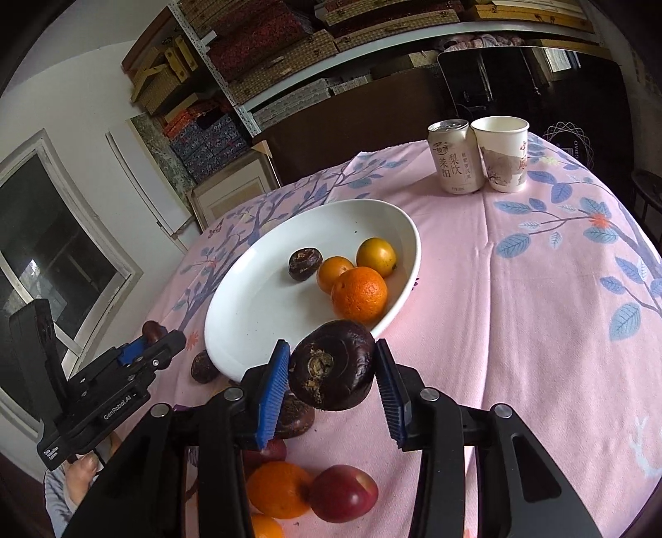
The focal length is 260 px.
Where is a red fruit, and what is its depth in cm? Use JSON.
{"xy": [343, 493], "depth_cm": 10.1}
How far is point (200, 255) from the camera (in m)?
0.559
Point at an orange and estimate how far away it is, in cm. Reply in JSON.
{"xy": [359, 294], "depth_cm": 18.9}
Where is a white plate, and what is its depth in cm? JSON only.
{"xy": [258, 305], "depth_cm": 29.9}
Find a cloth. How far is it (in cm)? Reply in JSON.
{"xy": [532, 307], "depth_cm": 14.9}
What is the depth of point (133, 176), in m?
1.031
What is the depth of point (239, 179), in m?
1.189
